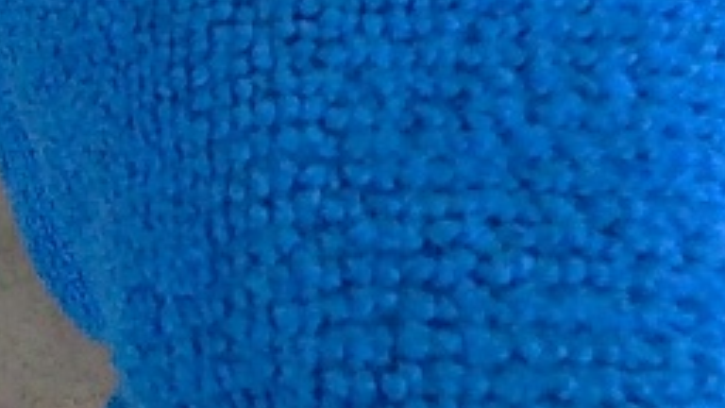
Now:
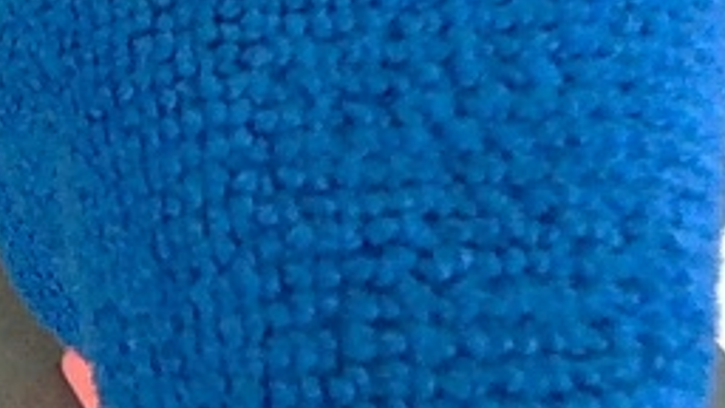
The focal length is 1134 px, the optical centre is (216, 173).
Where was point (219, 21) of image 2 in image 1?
moved
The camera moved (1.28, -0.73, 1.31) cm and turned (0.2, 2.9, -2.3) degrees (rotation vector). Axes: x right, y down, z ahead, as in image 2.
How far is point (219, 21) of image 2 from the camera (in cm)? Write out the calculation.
In image 1: it moved, so can't triangulate
Depth by eye ≈ 7.3 cm
